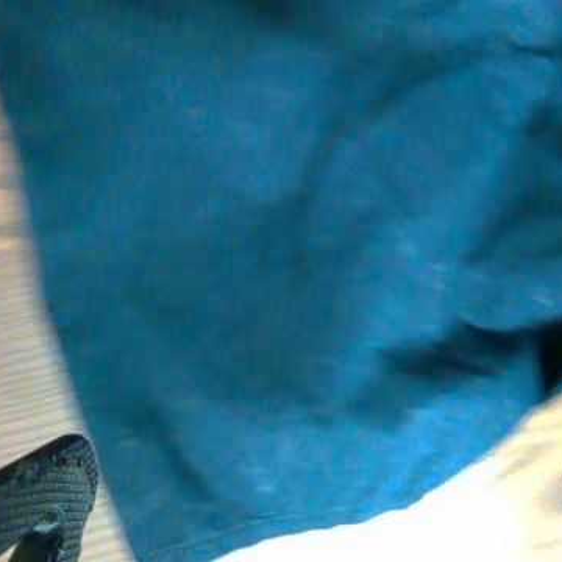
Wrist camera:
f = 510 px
Give the distance from the end effector fingertips to the blue cloth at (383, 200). Measure in centimeters. No need to be exact. Don't use digits.
Answer:
fourteen centimetres
